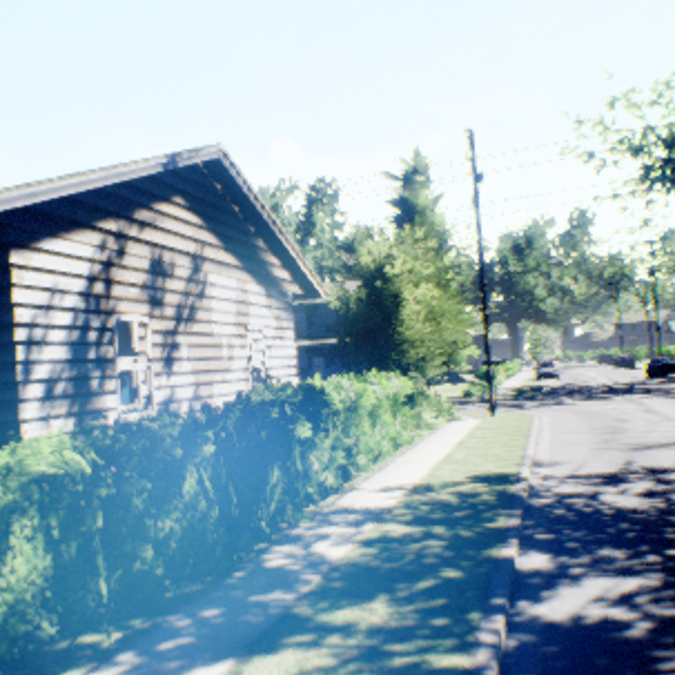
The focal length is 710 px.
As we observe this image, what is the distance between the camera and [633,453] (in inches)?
728

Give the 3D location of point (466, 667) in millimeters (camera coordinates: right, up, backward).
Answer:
(996, -2667, -5903)

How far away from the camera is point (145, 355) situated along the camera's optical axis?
10.9 meters

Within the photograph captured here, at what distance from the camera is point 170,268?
1187cm

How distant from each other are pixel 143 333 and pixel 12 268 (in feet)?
10.3

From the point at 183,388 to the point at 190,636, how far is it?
19.1 ft

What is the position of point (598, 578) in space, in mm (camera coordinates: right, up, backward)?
(2889, -2753, -8578)

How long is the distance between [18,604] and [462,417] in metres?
26.0

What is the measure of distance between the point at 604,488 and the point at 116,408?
9.20 m

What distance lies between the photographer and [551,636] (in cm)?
686

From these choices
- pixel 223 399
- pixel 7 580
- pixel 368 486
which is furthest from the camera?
pixel 368 486

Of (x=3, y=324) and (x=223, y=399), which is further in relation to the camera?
(x=223, y=399)

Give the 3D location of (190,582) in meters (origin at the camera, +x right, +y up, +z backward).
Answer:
(-1.89, -3.09, -8.73)

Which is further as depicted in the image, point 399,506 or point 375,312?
point 375,312

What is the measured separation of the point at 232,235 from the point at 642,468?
9956 mm

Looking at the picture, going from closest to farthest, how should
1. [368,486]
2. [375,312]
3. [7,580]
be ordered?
[7,580] < [368,486] < [375,312]

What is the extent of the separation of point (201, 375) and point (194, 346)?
0.56 meters

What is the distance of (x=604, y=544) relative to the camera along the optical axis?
10036 mm

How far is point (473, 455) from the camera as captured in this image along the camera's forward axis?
1868 centimetres

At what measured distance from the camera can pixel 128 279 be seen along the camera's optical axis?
10.5 m

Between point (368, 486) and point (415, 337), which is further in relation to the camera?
point (415, 337)

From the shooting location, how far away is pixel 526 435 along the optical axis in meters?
22.7

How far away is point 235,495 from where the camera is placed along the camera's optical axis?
386 inches
